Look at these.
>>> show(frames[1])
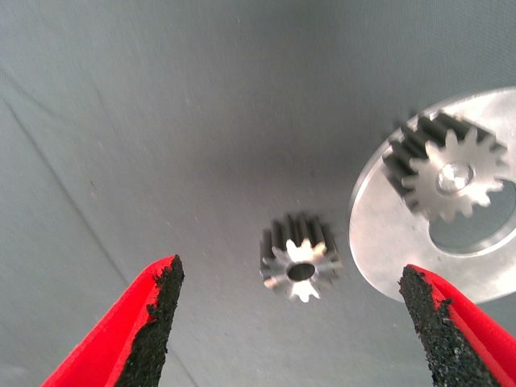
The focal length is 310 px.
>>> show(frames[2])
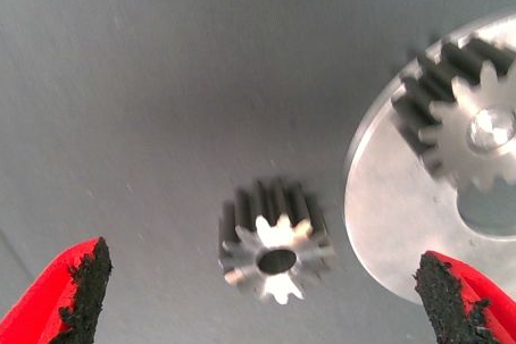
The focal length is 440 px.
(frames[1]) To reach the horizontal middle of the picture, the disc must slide left.
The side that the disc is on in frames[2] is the right.
